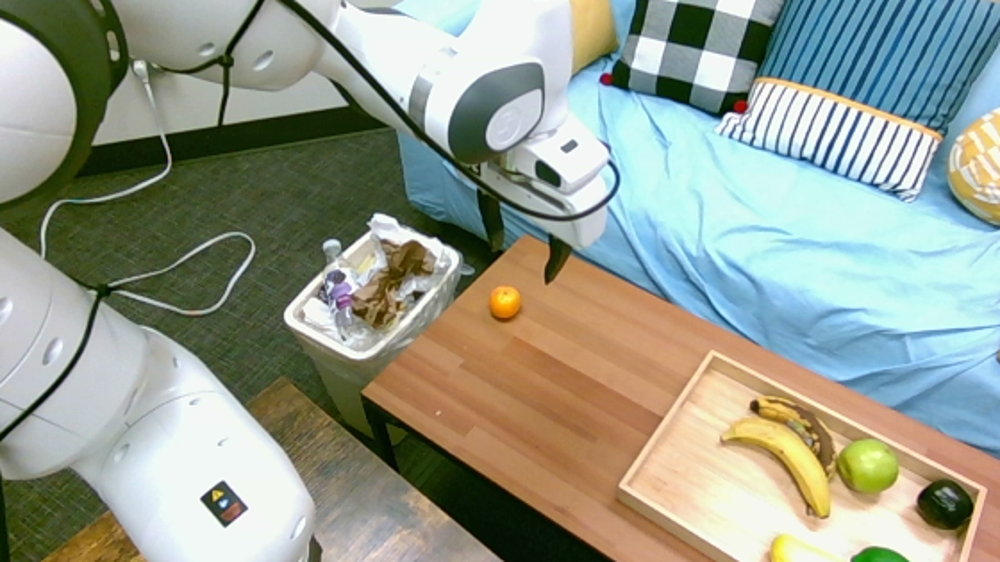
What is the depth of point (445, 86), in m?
0.59
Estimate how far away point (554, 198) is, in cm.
75.5
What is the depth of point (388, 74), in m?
0.62
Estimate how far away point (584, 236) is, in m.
0.75
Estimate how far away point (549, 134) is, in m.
0.70
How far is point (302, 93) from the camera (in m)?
0.41
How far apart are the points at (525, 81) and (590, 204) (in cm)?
16.3
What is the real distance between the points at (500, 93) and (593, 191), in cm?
17.5
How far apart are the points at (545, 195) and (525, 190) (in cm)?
2.6
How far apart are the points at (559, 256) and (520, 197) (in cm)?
8.5
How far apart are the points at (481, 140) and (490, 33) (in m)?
0.09
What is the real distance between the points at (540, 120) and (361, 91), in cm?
15.9
